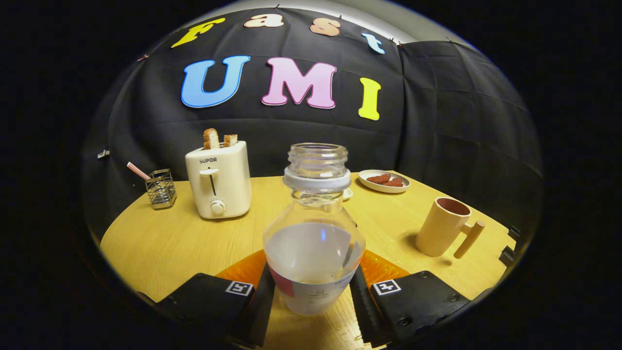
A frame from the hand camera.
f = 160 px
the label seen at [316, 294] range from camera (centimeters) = 7.9
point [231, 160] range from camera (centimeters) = 25.9
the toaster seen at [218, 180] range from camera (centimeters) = 25.5
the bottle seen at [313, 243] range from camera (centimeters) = 7.7
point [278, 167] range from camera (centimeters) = 68.3
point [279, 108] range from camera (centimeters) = 59.2
